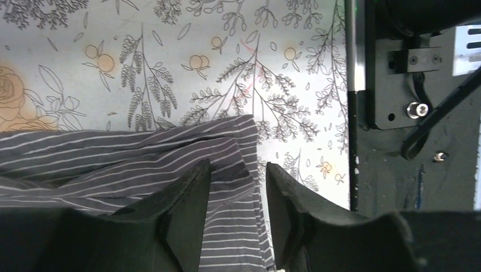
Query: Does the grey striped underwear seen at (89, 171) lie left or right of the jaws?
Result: I'm going with left.
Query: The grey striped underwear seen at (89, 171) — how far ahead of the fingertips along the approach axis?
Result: About 0.3 inches, forward only.
